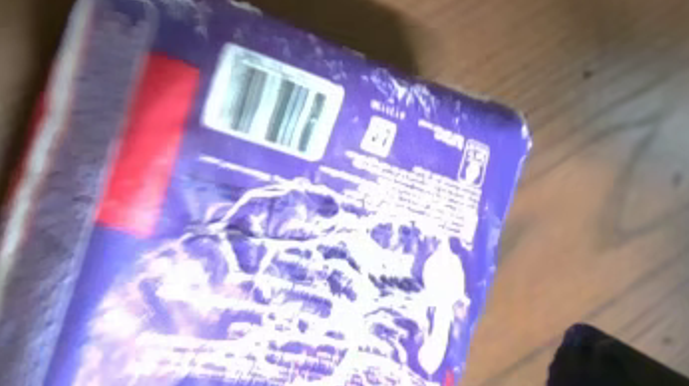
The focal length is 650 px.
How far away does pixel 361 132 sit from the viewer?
156 mm

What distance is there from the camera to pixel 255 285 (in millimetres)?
148

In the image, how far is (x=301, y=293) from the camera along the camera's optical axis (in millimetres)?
154

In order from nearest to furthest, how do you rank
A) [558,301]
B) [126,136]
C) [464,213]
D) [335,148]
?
1. [126,136]
2. [335,148]
3. [464,213]
4. [558,301]

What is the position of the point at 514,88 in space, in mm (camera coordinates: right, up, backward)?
(64, 41, -260)

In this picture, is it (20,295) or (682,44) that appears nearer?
(20,295)

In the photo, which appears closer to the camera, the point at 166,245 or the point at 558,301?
the point at 166,245

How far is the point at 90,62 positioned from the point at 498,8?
0.164m

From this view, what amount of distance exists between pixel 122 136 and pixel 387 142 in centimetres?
6.5

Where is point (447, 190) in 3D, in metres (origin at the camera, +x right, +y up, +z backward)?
(0.026, 0.001, -0.174)

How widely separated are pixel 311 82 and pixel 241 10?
2.3 centimetres

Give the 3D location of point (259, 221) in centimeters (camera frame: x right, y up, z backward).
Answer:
(-1.9, -0.6, -14.5)

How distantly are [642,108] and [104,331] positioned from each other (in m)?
0.256

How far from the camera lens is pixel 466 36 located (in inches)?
9.49

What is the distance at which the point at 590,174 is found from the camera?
296 mm

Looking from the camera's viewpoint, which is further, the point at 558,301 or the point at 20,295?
the point at 558,301

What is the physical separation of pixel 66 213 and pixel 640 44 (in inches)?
10.01

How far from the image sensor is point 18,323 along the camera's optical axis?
0.436ft

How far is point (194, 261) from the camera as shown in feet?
0.454

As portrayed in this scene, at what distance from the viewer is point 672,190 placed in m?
0.329

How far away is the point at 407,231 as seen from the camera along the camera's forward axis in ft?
0.552

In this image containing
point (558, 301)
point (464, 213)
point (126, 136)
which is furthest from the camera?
point (558, 301)

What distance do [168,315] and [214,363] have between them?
17 mm
